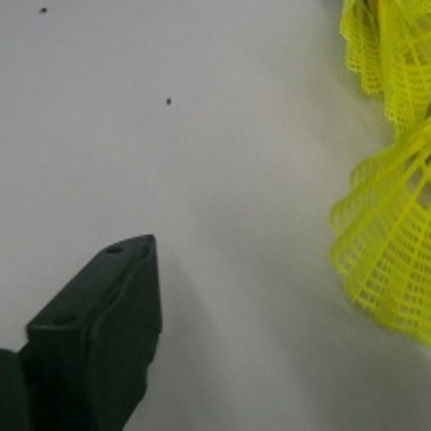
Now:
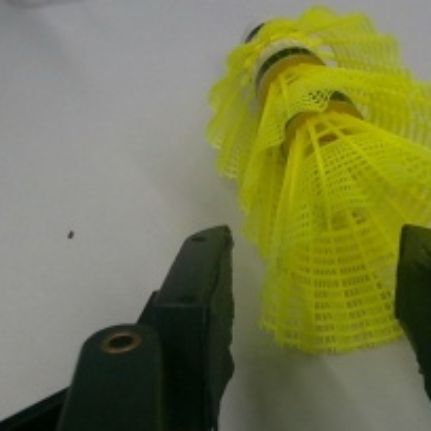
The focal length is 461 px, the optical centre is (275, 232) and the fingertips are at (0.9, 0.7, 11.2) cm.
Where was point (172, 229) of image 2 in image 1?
[282, 119]
